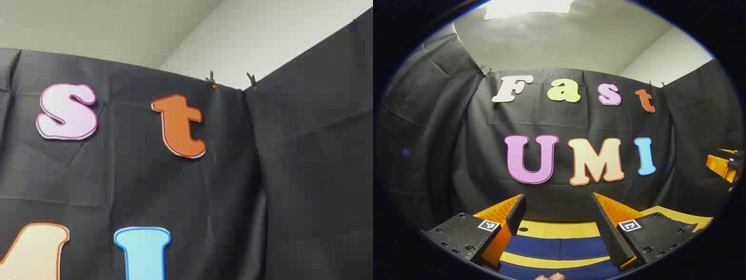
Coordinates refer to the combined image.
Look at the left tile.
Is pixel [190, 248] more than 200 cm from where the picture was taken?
Nope
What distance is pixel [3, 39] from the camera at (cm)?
About 201.3 cm
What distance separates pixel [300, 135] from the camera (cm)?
About 108.3 cm
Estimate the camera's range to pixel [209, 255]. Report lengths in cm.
About 85.0 cm
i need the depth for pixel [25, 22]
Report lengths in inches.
About 75.9 in
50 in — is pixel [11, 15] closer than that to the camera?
Nope
